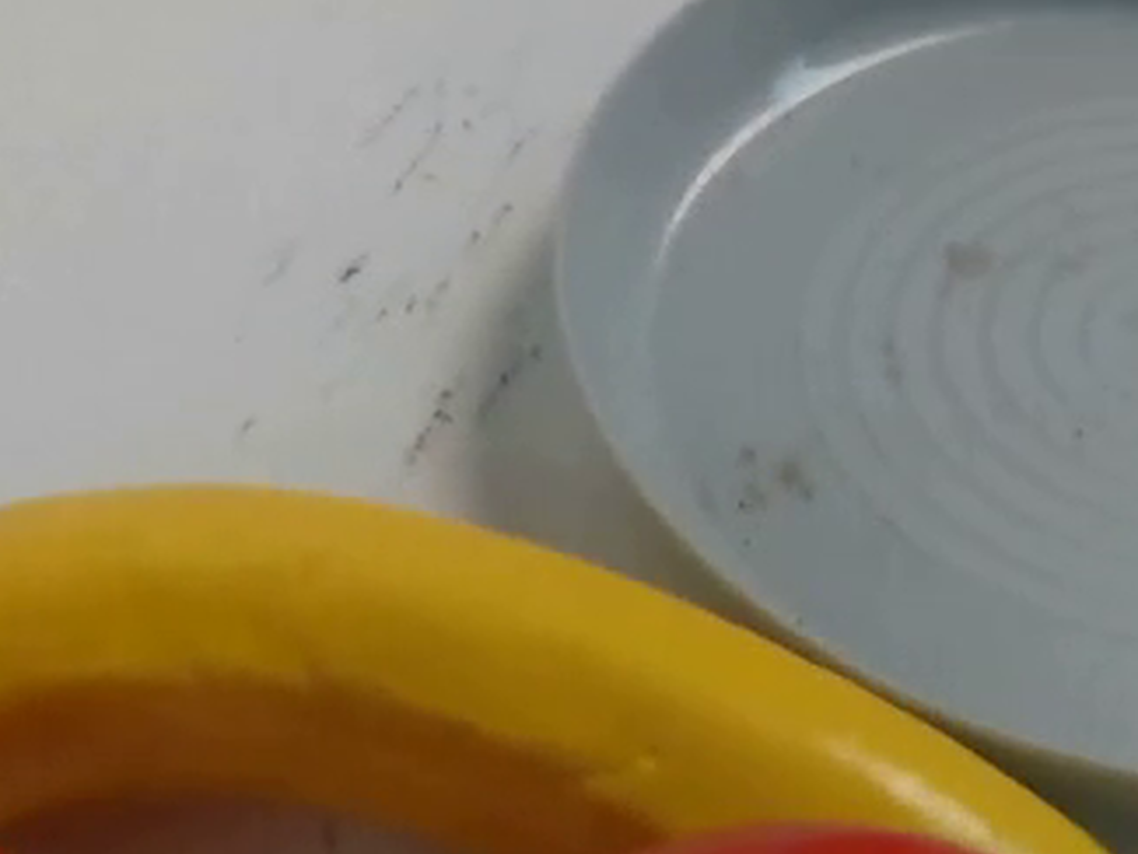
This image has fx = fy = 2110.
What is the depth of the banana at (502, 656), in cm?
24.6
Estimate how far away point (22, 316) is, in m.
0.32
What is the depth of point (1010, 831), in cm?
22.2
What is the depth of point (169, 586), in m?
0.24
